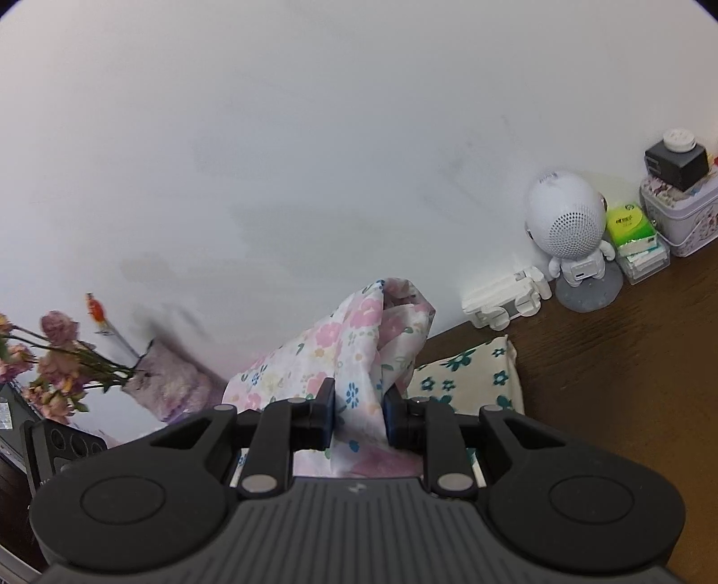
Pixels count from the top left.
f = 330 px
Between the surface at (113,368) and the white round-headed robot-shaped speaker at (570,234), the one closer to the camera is the white round-headed robot-shaped speaker at (570,234).
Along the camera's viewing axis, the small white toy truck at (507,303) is 33 centimetres out.
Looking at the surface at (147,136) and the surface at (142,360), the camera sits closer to the surface at (147,136).
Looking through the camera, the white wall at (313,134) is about 29 centimetres away.
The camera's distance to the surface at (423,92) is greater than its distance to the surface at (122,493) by 21 centimetres.
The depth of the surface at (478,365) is 26 centimetres.
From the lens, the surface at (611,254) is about 25 centimetres away.
